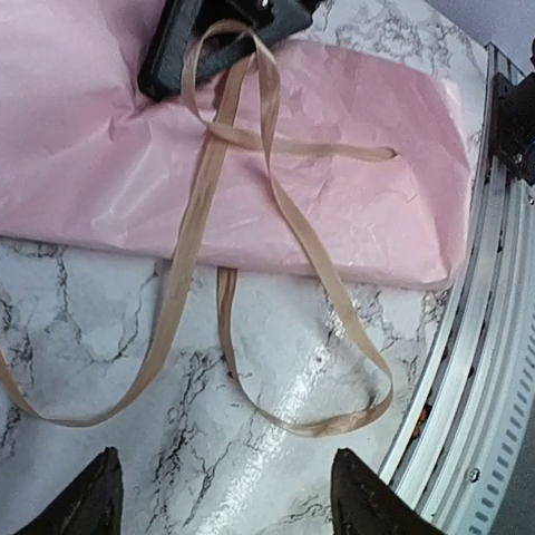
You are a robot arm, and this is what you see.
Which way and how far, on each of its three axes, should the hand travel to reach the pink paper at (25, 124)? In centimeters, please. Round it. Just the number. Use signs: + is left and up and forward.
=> 10, 9, 11
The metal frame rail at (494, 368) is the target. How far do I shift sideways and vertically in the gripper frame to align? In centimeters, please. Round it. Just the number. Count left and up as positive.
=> -20, -7
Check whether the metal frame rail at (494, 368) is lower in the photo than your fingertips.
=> no
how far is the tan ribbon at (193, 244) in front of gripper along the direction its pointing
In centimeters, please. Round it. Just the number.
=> 10
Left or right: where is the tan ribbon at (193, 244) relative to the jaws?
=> left
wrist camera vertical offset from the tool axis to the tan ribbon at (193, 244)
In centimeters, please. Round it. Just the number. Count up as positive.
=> 3
